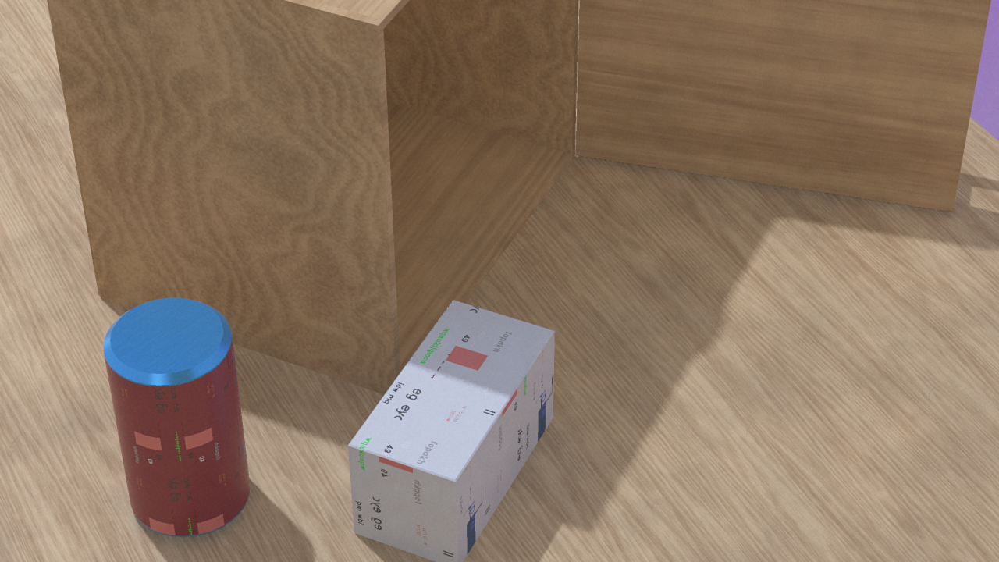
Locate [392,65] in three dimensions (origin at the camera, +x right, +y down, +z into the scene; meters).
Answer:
(-0.072, -0.145, 1.394)

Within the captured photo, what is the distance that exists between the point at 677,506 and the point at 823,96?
0.998ft

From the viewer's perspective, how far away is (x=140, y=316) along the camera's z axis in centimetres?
107.7

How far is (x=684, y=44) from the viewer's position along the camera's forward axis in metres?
1.295

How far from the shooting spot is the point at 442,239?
1.305m

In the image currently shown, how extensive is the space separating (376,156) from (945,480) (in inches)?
14.39

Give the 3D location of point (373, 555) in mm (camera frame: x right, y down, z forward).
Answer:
(-68, 148, 1114)

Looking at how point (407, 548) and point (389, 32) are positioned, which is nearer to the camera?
point (407, 548)

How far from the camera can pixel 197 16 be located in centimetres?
108.6

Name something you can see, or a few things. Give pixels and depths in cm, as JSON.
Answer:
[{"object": "box", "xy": [452, 433], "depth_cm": 108.6}]

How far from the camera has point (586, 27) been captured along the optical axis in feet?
4.284

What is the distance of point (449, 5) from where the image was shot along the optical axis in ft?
4.393

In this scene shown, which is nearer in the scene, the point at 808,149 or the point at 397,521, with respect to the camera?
the point at 397,521

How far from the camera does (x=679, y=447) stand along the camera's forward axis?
117.4 centimetres

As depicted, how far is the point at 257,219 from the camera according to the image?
116.3cm

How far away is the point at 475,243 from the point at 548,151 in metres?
0.107

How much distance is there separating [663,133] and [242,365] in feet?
1.048

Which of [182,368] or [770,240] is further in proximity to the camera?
[770,240]
